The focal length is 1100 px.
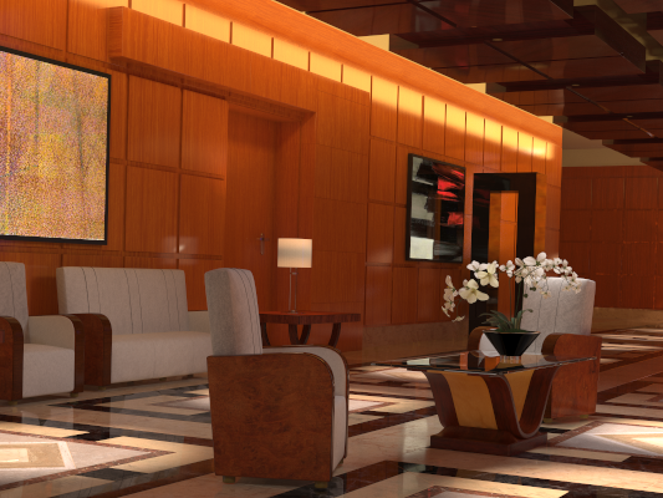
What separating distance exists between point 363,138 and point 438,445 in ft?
25.5

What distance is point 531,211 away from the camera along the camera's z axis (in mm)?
16227

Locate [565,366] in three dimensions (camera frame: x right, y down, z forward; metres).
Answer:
(1.55, 0.78, 7.30)

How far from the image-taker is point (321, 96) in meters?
12.5

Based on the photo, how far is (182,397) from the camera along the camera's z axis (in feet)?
26.5

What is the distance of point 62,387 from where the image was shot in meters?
7.71

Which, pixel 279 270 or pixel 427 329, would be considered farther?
pixel 427 329

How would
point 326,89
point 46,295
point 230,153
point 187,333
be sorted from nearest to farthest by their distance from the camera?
point 46,295 < point 187,333 < point 230,153 < point 326,89

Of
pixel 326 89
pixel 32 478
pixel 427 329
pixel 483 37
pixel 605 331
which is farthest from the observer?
pixel 605 331

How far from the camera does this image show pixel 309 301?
1240cm

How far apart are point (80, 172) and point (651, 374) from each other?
6103 mm

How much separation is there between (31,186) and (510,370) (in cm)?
460

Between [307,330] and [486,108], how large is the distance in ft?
24.5

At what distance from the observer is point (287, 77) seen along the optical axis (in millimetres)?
11867

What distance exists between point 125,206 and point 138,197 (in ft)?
0.62

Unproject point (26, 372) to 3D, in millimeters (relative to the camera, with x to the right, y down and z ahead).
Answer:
(-2055, 835, 7385)

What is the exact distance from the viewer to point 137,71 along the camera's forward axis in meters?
9.88

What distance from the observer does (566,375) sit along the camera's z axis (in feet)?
24.0

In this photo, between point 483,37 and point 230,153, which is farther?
point 230,153

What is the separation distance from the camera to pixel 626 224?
27096 millimetres

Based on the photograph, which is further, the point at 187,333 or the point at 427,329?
the point at 427,329

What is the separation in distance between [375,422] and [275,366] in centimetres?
236

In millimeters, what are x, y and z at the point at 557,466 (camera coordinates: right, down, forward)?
(1160, 1113, 5618)
